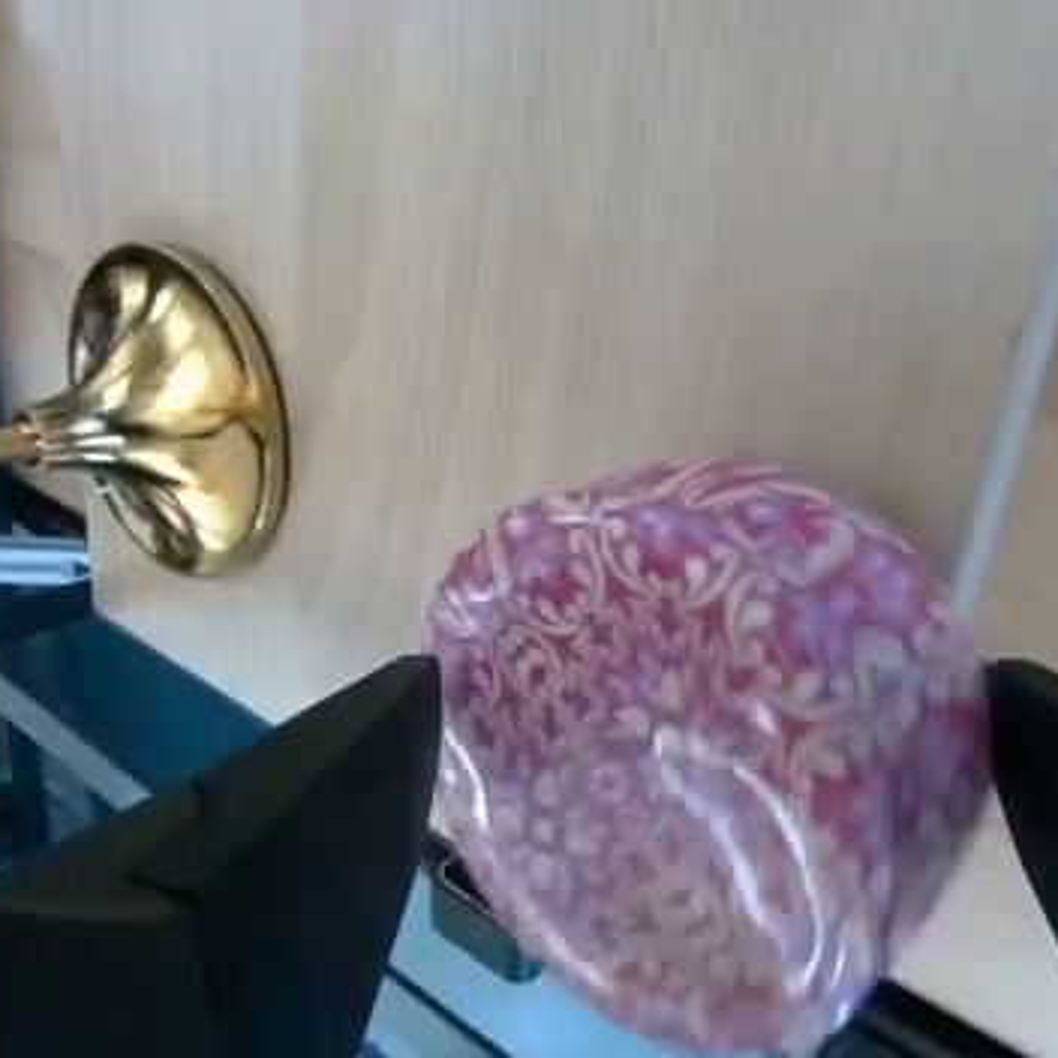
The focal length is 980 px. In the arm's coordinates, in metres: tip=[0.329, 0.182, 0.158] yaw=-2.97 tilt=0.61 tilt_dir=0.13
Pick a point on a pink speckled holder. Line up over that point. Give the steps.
Pink speckled holder: pixel (713, 785)
Spot straight below the gripper: (728, 701)
Offset right in the picture ≈ 0.007 m
Offset up in the picture ≈ 0.000 m
Picture right, in the arm's axes = (cos(yaw), sin(yaw)) = (cos(-2.97), sin(-2.97)) = (-0.985, -0.171)
Picture up, in the arm's axes = (-sin(yaw), cos(yaw)) = (0.171, -0.985)
Move = offset right · picture right + offset up · picture up = 0.007 · (-0.985, -0.171) + 0.000 · (0.171, -0.985) = (-0.007, -0.001) m
Goal = tip + move = (0.329, 0.182) + (-0.007, -0.001) = (0.322, 0.181) m
Length of the move = √((-0.007)² + (-0.001)²) = 0.007 m
Lined up already (within 0.02 m)? 0.007 < 0.02, so yes
